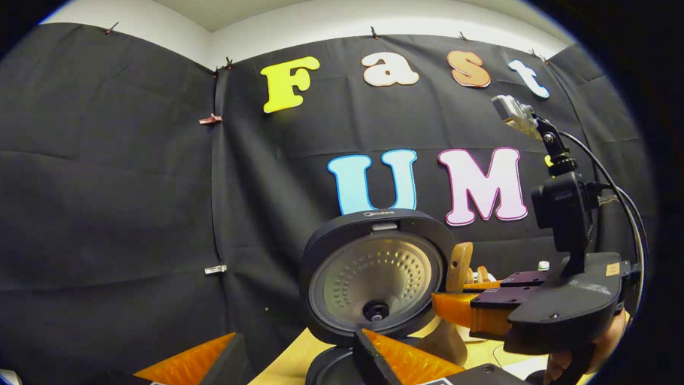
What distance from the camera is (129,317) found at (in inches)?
15.87

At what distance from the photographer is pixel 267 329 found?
83.1 cm

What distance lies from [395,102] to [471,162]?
1.283 ft

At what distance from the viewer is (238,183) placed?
3.089 ft

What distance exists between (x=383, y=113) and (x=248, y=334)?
1209mm

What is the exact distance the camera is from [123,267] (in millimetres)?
451

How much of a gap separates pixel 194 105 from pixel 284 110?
0.415 metres

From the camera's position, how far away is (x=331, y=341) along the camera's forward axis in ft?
1.094

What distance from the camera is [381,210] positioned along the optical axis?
309 millimetres

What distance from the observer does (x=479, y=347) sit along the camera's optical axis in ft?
1.432

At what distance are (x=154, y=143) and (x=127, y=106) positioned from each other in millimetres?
207

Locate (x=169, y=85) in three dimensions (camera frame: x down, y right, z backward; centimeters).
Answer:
(-55.5, -67.8, -72.4)

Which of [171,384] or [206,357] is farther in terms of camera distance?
[206,357]

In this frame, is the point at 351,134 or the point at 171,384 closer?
the point at 171,384

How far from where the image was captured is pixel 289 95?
955mm

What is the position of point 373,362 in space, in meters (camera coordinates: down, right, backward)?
(0.093, 0.021, -0.090)

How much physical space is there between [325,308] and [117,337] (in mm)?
662

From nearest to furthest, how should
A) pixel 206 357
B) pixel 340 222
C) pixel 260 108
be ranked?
pixel 206 357
pixel 340 222
pixel 260 108

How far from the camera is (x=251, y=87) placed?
98.5cm

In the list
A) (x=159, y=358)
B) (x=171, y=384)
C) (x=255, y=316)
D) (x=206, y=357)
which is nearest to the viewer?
(x=171, y=384)

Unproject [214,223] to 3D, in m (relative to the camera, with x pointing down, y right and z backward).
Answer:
(0.138, -0.522, -0.881)

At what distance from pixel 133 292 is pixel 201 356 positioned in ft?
2.305

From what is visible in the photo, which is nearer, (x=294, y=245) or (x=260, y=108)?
(x=294, y=245)
